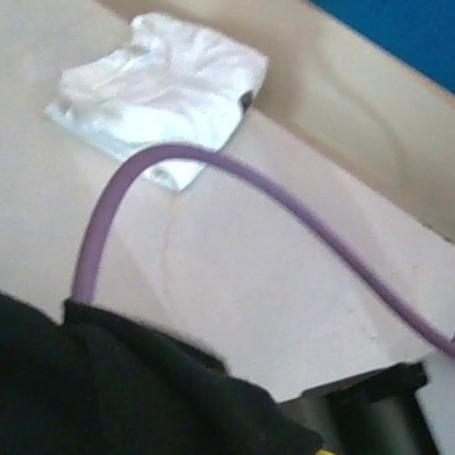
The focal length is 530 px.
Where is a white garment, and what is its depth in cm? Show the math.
Position in the image: (180, 83)
Edges: (106, 57), (232, 131)
Size in the image = sqrt((232 - 106)^2 + (131 - 57)^2) = 146 px
Real size ≈ 15.6 cm
Depth = focal length * real size / size in the image = 530 * 15.6 / 146 = 56.6 cm
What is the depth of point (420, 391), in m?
0.24
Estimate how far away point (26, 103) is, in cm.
55.1
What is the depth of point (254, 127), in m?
0.64
